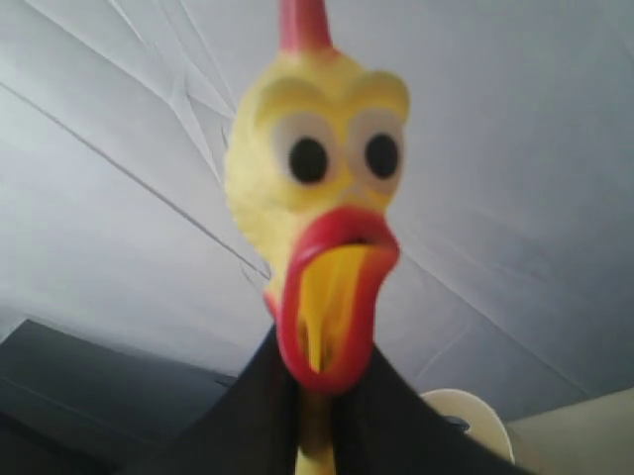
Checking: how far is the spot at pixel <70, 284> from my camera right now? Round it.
65 cm

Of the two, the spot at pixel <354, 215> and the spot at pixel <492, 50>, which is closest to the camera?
the spot at pixel <354, 215>

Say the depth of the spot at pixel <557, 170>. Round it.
40 cm

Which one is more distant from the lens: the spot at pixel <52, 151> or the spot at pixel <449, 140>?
the spot at pixel <52, 151>

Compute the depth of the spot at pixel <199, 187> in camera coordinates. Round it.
48 cm

